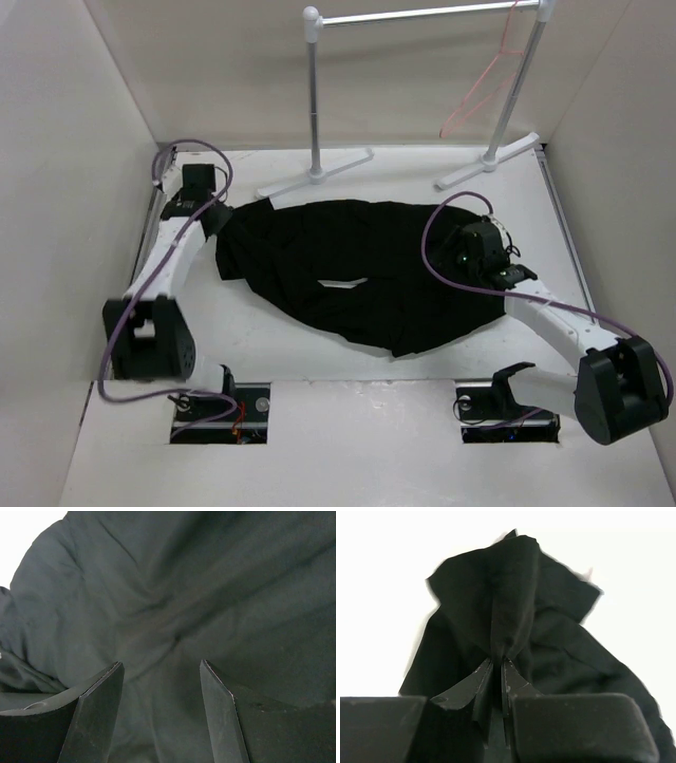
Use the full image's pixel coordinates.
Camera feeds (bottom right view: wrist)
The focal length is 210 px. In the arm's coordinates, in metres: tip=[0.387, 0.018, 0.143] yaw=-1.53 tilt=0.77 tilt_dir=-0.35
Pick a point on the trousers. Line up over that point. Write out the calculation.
Trousers: pixel (513, 595)
Where the gripper would land: (480, 643)
Offset right in the picture ≈ 0.032 m
Offset up in the picture ≈ 0.050 m
Picture right, in the arm's axes = (cos(yaw), sin(yaw)) = (cos(-1.53), sin(-1.53)) = (0.041, -0.999)
Picture up, in the arm's axes = (-sin(yaw), cos(yaw)) = (0.999, 0.041)
Move = offset right × picture right + offset up × picture up = 0.032 × (0.041, -0.999) + 0.050 × (0.999, 0.041) = (0.051, -0.030) m
New position = tip + move = (0.387, 0.018) + (0.051, -0.030) = (0.438, -0.012) m
Length of the move = √(0.051² + (-0.030)²) = 0.059 m
Lined up before moving (within 0.02 m)? 0.059 ≥ 0.02, so no
